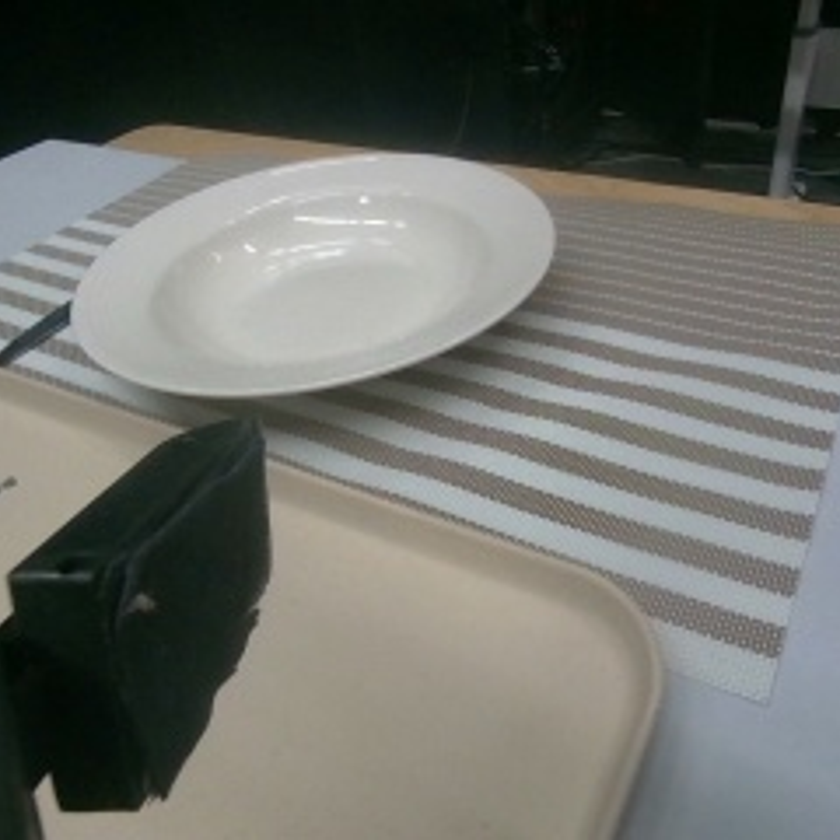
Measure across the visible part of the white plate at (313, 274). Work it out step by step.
Physical span ≈ 20.5 cm
Opposite edges: (74, 323), (551, 227)
Span in pixels = √((551 - 74)² + (323 - 227)²) = 487 px
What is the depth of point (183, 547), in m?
0.071
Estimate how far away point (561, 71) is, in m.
1.852
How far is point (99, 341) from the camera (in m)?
0.302
